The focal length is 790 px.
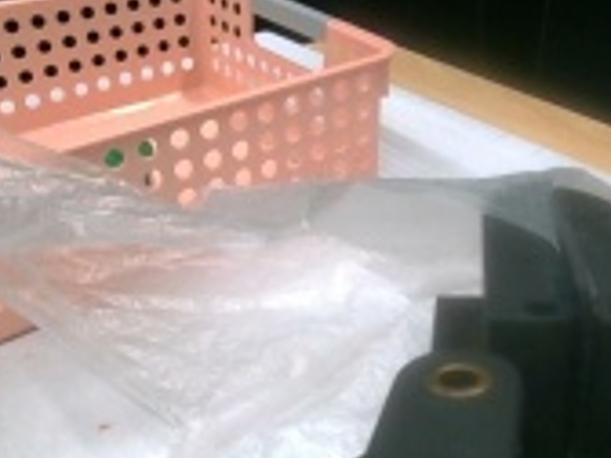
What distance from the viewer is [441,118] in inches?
21.44

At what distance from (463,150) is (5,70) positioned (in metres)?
0.280

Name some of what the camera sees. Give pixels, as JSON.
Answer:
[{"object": "bag", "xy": [169, 270]}]

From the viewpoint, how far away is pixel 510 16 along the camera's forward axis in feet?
5.049

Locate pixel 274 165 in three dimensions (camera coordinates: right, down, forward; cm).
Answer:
(-1.3, -3.2, 41.5)

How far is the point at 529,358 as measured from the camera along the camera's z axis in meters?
0.080

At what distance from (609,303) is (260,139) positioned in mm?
332

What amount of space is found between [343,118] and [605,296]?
0.353 metres

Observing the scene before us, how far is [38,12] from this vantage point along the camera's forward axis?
1.717ft

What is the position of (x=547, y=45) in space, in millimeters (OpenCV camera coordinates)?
(495, -379, 1566)

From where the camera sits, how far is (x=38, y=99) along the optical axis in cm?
53.8

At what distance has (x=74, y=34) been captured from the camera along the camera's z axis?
1.767 ft

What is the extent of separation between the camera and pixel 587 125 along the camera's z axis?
55.0 cm

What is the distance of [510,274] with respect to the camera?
0.090 metres

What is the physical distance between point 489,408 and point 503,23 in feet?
5.207
